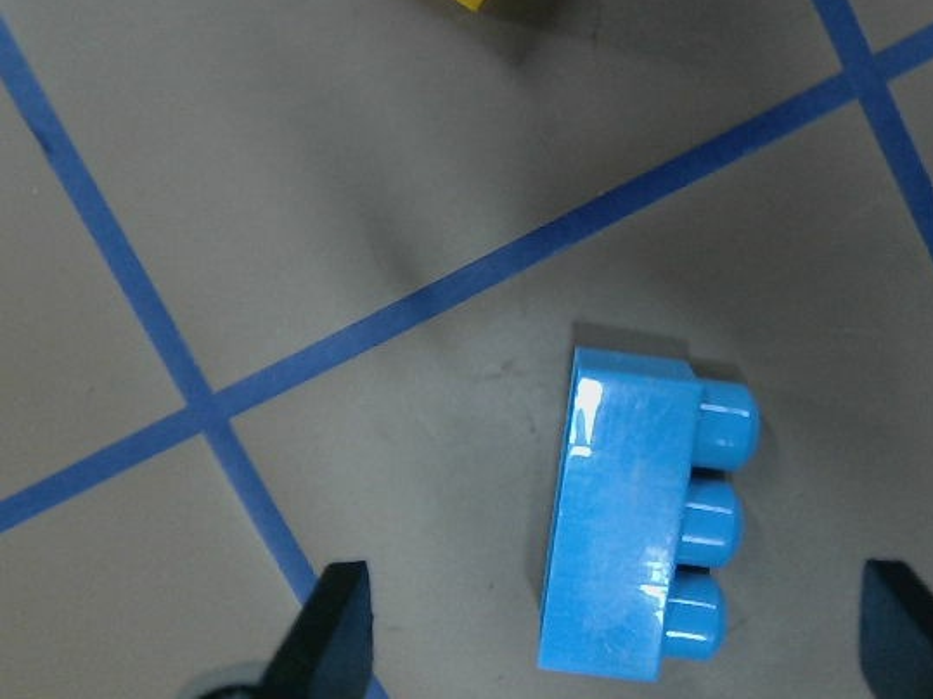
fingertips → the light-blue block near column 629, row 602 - 3.5 inches
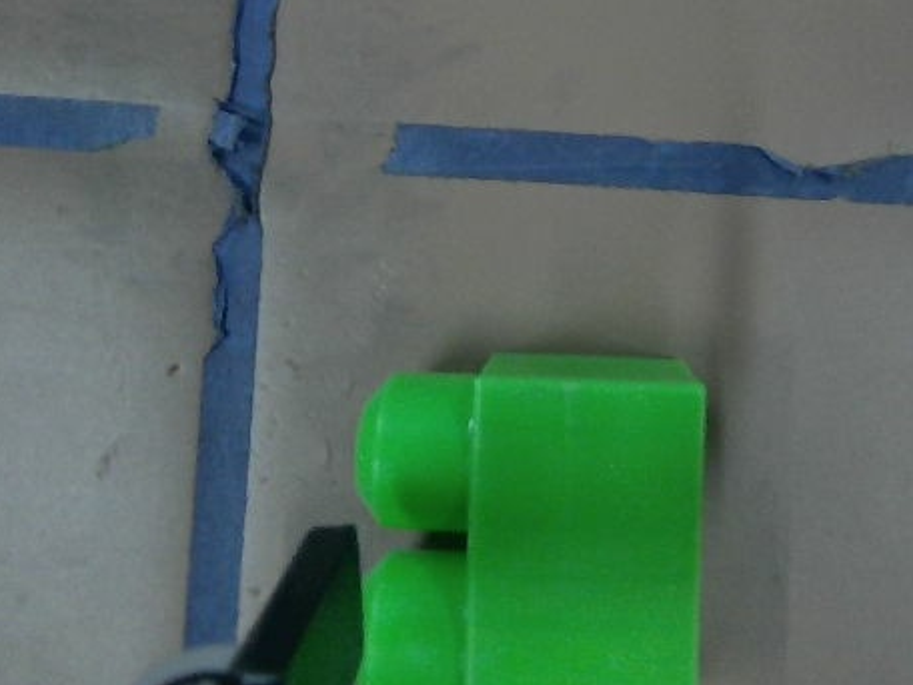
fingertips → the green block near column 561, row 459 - 1.0 inches
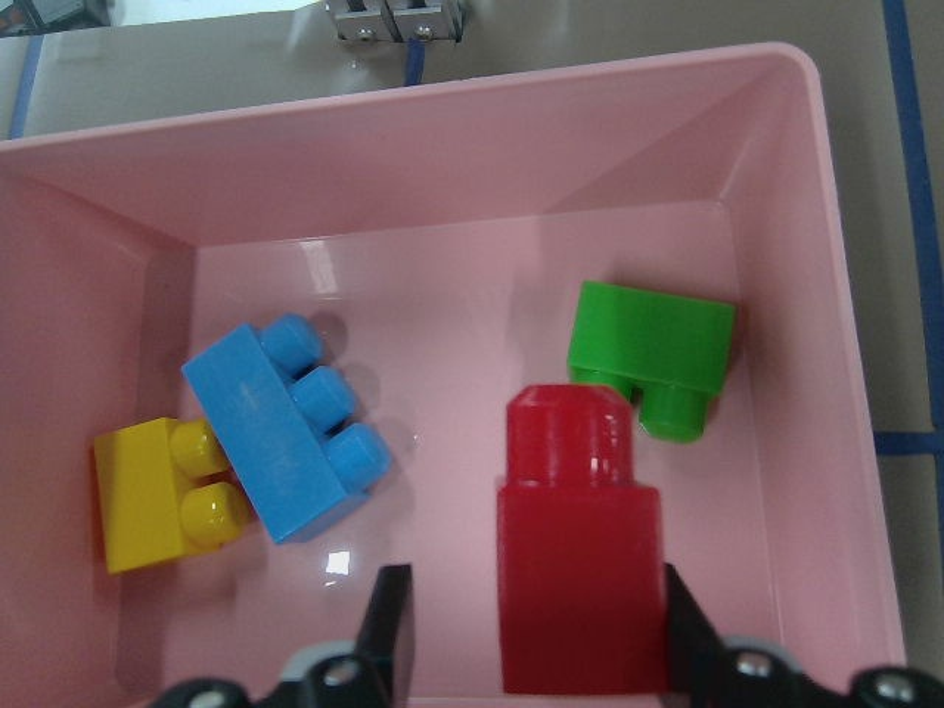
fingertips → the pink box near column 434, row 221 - 8.8 inches
